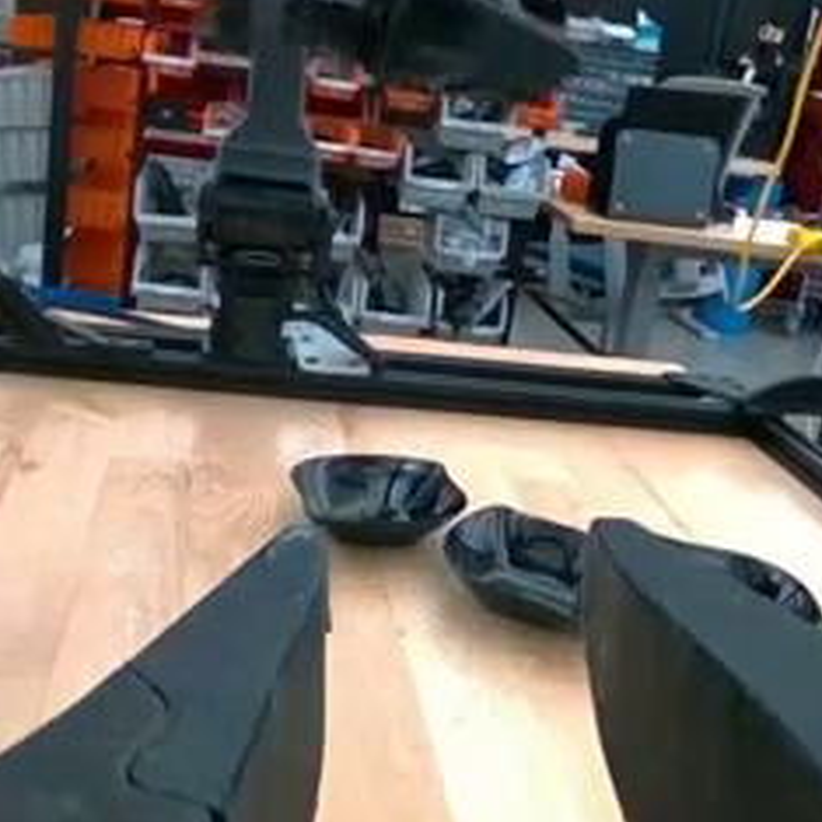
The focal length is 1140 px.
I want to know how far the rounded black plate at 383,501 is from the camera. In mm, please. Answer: 574 mm
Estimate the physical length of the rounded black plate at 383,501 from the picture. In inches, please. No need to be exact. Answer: 3 in
